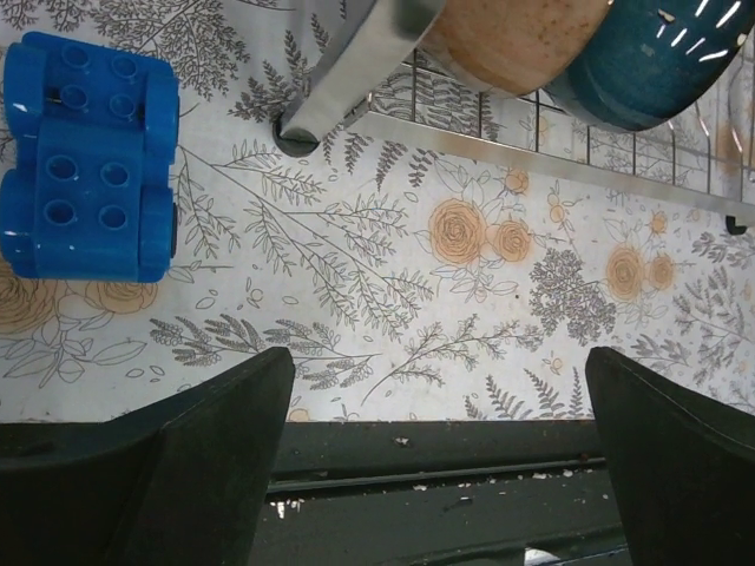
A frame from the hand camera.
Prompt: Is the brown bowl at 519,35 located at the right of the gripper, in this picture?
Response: yes

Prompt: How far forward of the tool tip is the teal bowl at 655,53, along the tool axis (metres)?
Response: around 0.129 metres

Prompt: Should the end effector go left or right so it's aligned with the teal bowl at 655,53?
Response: right

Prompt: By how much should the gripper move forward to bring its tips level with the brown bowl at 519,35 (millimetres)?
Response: around 103 millimetres

